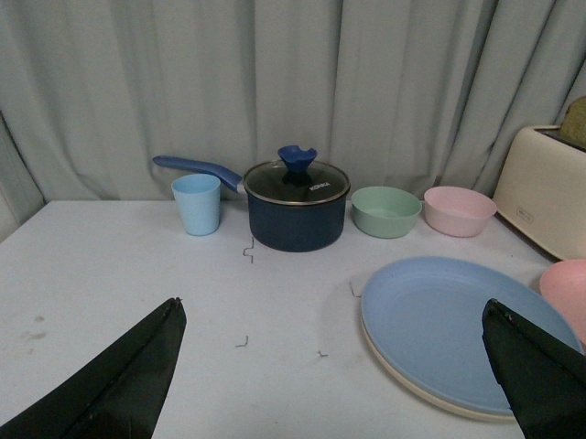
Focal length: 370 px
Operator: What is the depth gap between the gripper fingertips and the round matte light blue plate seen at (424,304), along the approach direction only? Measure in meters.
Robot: 0.268
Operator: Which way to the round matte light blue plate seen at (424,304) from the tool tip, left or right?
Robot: right
